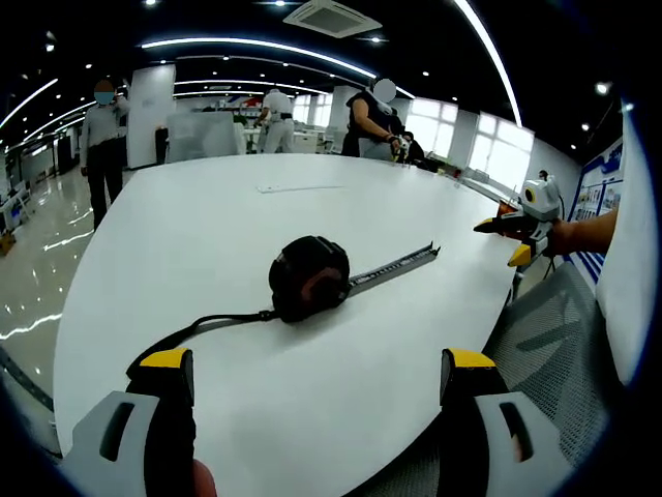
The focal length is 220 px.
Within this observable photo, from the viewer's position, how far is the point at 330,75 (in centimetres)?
444.3

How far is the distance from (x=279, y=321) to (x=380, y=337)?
11.4 cm

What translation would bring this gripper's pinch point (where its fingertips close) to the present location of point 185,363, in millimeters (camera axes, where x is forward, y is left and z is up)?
(-39, 69, 6)

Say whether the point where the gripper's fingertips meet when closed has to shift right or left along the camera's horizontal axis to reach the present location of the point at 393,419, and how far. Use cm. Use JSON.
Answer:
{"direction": "right", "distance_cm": 5.7}

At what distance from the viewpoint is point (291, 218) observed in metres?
0.45

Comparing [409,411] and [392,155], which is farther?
[392,155]

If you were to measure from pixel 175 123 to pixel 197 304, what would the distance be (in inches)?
47.06

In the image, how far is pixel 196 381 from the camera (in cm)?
14.7

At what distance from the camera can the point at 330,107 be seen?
18.670ft

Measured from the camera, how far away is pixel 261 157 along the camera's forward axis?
980mm

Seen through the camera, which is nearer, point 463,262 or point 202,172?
point 463,262

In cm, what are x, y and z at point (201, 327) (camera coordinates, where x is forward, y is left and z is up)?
(19.7, 13.4, -8.2)

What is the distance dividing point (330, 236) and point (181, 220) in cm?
30.7

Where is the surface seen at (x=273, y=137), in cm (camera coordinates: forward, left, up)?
(227.3, 61.9, 133.6)

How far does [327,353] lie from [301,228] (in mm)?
263

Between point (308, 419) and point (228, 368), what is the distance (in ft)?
0.28

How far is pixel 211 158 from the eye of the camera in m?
0.89

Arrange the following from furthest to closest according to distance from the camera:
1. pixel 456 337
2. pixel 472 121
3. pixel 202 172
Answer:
pixel 472 121, pixel 202 172, pixel 456 337

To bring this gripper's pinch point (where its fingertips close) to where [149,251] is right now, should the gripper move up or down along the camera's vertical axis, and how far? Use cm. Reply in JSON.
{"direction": "up", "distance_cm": 5.9}

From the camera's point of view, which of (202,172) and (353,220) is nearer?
(353,220)

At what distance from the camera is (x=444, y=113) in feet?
14.97

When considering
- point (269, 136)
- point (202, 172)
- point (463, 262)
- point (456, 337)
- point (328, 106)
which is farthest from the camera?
point (328, 106)

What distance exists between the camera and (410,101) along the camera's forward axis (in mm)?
5159

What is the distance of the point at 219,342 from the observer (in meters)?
0.19

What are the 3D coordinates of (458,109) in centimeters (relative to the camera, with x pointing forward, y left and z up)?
(420.6, -359.1, 385.1)

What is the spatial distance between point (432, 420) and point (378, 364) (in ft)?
0.28

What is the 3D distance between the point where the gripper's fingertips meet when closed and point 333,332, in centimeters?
11.7
